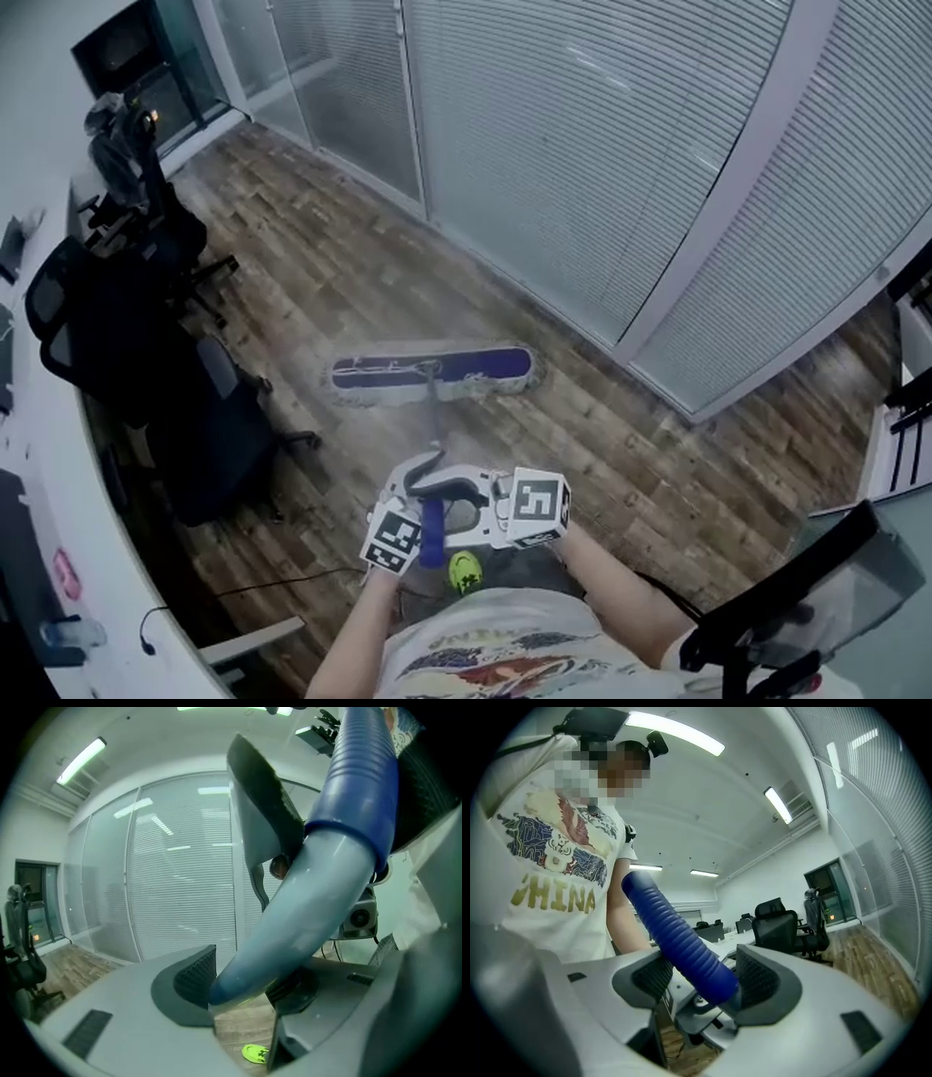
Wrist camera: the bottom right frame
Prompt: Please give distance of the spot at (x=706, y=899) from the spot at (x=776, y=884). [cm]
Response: 313.1 cm

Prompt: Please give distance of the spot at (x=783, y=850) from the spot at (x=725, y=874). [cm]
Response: 269.0 cm

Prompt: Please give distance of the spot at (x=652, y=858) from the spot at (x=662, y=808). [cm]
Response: 181.7 cm

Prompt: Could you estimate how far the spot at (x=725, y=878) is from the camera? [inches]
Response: 198.3 in

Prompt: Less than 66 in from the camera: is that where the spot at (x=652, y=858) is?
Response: no

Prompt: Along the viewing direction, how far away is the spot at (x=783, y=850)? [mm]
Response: 3038 mm

